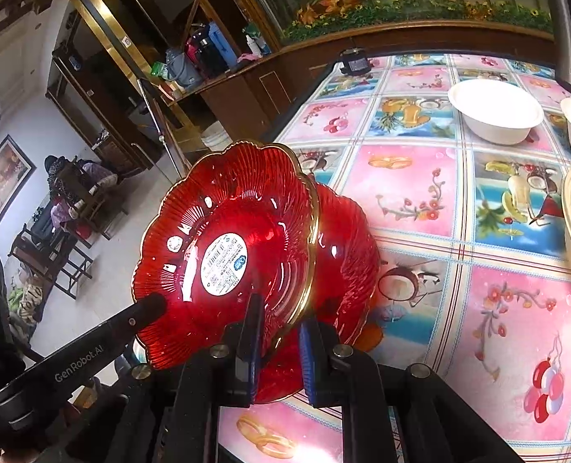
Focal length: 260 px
Could you estimate how far the table at (416, 182) is from the camera, in m? -> 0.240 m
Estimate how far from the lens pixel (426, 206) is. Measure in m. -> 0.218 m
How far does pixel (409, 156) lie from the point of view of this shot, in m? -> 0.266 m
